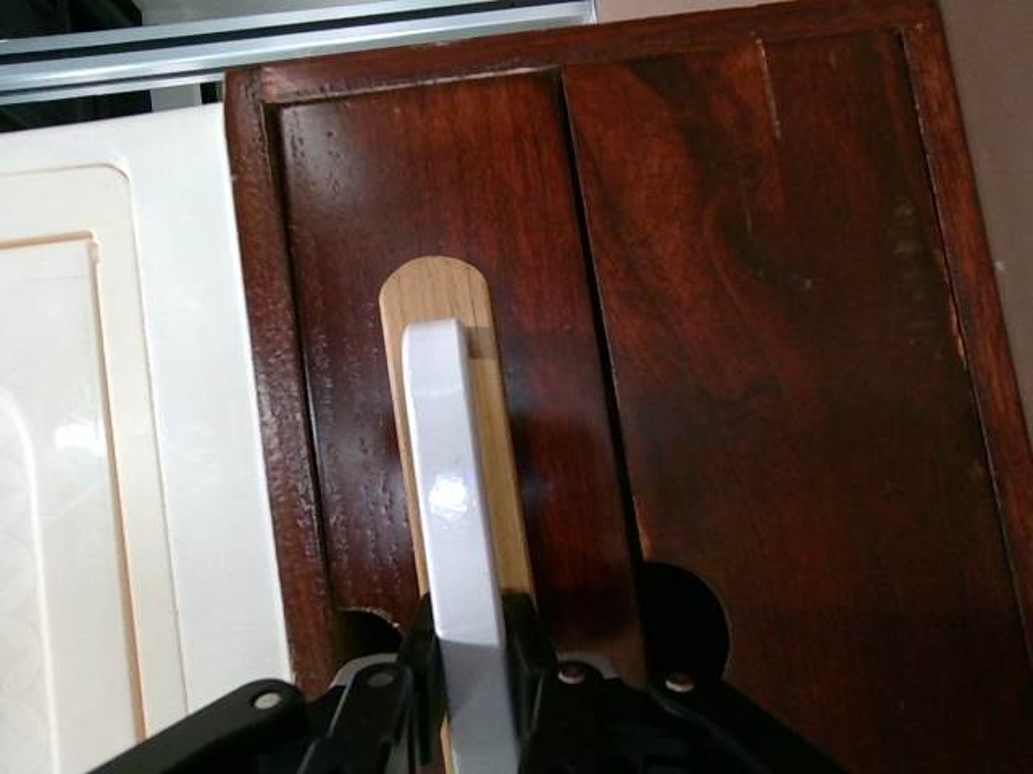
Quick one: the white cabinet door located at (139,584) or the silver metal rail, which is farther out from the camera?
The silver metal rail is more distant.
